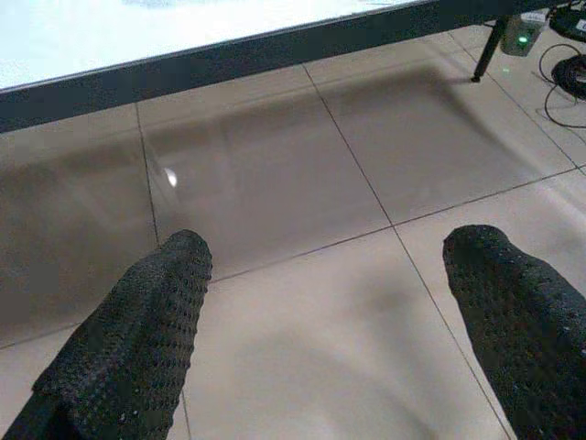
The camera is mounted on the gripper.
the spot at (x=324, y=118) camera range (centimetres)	105.5
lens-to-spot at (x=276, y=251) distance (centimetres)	86.3
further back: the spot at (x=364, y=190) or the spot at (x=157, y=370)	spot at (x=364, y=190)
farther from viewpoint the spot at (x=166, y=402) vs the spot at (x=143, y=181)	spot at (x=143, y=181)
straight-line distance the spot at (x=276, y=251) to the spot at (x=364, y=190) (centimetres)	27.3
